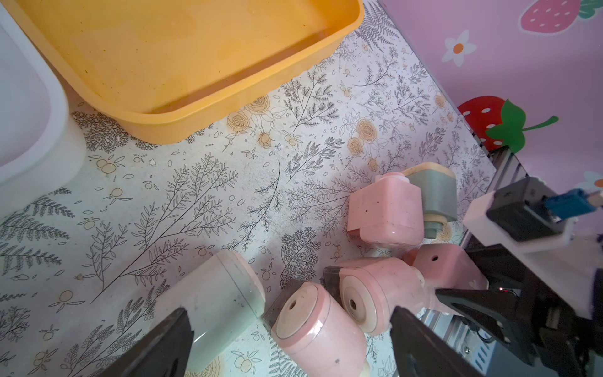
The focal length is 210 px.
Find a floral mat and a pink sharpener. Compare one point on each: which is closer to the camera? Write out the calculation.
Floral mat: pixel (195, 201), depth: about 22.2 cm
Pink sharpener: pixel (321, 339), depth: about 14.9 cm
Comparison: 14.9 < 22.2
Closer: pink sharpener
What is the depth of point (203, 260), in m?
0.21
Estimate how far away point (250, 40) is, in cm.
28.8
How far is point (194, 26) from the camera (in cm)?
26.3
